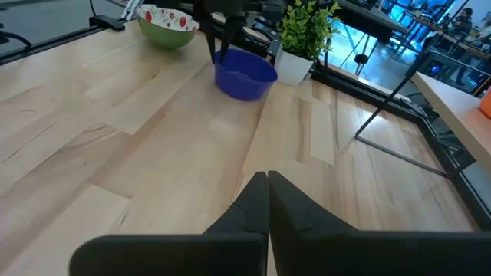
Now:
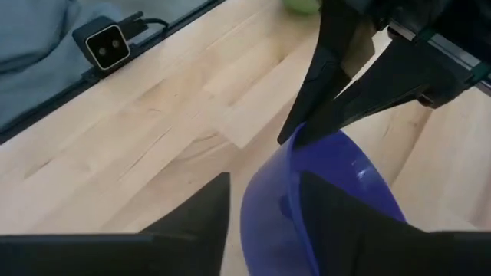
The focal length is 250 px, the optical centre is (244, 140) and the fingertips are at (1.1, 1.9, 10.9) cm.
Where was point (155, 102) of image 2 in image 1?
[27, 105]
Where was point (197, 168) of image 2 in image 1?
[90, 152]
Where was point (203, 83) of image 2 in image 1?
[82, 91]
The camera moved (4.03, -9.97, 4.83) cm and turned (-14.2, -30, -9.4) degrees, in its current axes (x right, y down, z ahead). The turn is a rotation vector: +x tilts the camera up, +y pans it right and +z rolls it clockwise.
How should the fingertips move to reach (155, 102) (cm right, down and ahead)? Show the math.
Match in image 1: (27, 105)
Lens distortion: small
With the camera's turn undone = (27, 105) rotated by (14.2, 30, 9.4) degrees = (199, 34)
Shift in y = 34 - 102 = -68 px
Pixels from centre = 34 - 140 = -106 px
Depth = (focal length * move down - pixels from centre * move ahead) / shift = (250 * (-9.97) - (-106) * 4.83) / (-68) = (-2492.5 - (-511.98)) / (-68) = -1980.52 / (-68) = 29.1 cm
Right of the camera = (x - centre x) * depth / focal length = (155 - 244) * 29.1 / 250 = -10.4 cm
Down from the camera = (y - centre y) * depth / focal length = (102 - 140) * 29.1 / 250 = -4.4 cm
From the fingertips = (right, down, depth) - fingertips = (-10.4, -4.4, 29.1) - (1.1, 1.9, 10.9) = (-11.5, -6.3, 18.2) cm
Between the fingers? no
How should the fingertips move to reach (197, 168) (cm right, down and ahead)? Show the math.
Match in image 1: (90, 152)
Lens distortion: small
With the camera's turn undone = (90, 152) rotated by (14.2, 30, 9.4) degrees = (240, 79)
Shift in y = 79 - 168 = -89 px
Pixels from centre = 79 - 140 = -61 px
Depth = (focal length * move down - pixels from centre * move ahead) / shift = (250 * (-9.97) - (-61) * 4.83) / (-89) = (-2492.5 - (-294.63)) / (-89) = -2197.87 / (-89) = 24.7 cm
Right of the camera = (x - centre x) * depth / focal length = (197 - 244) * 24.7 / 250 = -4.6 cm
Down from the camera = (y - centre y) * depth / focal length = (168 - 140) * 24.7 / 250 = 2.8 cm
From the fingertips = (right, down, depth) - fingertips = (-4.6, 2.8, 24.7) - (1.1, 1.9, 10.9) = (-5.7, 0.9, 13.8) cm
Between the fingers? no
